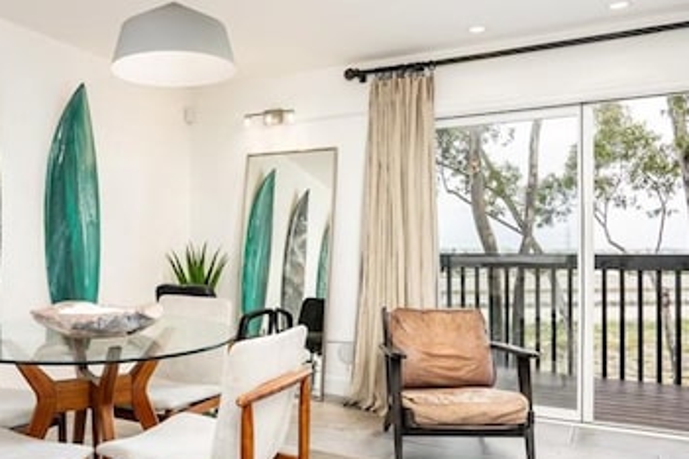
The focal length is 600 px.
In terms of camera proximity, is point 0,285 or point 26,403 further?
point 0,285

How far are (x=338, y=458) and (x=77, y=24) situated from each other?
3.05 meters

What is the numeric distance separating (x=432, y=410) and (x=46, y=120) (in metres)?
3.00

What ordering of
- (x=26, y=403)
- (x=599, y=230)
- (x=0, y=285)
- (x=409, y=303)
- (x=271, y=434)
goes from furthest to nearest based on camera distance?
1. (x=599, y=230)
2. (x=409, y=303)
3. (x=0, y=285)
4. (x=26, y=403)
5. (x=271, y=434)

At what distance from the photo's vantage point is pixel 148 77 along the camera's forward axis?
8.69 ft

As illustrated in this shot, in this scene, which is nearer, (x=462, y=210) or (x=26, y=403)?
(x=26, y=403)

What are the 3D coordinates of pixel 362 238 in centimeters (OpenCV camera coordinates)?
(10, 7, 462)

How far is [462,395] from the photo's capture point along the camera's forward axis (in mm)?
3349

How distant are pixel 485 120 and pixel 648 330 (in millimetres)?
2356

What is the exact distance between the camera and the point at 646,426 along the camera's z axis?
4171 mm

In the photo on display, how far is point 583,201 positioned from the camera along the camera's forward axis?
4.26m

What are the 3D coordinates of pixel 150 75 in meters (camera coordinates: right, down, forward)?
(-0.88, -0.70, 2.63)

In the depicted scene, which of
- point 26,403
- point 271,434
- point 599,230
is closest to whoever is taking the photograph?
point 271,434

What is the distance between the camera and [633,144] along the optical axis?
502 centimetres

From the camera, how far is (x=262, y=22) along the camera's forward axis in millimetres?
3791

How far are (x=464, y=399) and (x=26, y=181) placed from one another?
2930 mm

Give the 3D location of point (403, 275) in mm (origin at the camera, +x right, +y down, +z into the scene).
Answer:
(382, 326, 4378)

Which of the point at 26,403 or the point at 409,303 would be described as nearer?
the point at 26,403

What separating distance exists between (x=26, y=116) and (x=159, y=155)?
4.50 ft

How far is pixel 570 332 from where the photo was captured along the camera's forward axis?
4394 millimetres

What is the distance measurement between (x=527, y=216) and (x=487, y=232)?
0.27 metres

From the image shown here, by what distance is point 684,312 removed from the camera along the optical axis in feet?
17.6

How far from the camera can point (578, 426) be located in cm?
417
